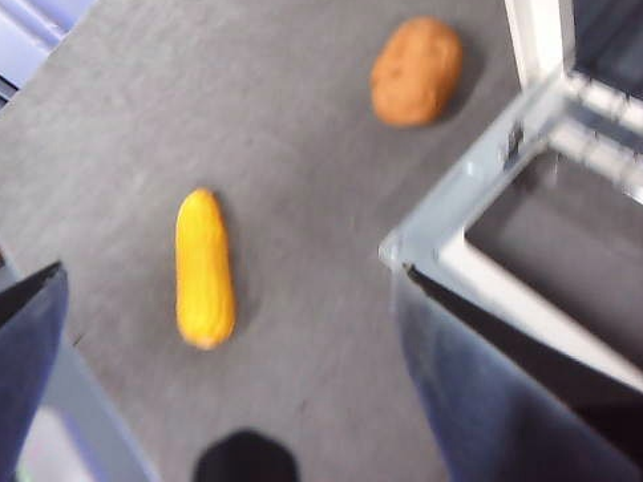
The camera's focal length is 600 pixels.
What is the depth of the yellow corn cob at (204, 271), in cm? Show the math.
Physical size: about 13.4 cm
Edges: (203, 189), (206, 348)
Apparent size = sqrt((206 - 203)^2 + (348 - 189)^2) = 159 px
Depth = focal length * physical size / apparent size = 600 * 13.4 / 159 = 50.6 cm
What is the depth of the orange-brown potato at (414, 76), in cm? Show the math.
Physical size: about 8.7 cm
Edges: (391, 124), (441, 23)
Apparent size = sqrt((441 - 391)^2 + (124 - 23)^2) = 113 px
Depth = focal length * physical size / apparent size = 600 * 8.7 / 113 = 46.2 cm
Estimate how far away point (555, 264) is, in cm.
40.0
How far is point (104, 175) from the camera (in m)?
0.617
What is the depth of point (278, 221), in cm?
50.4
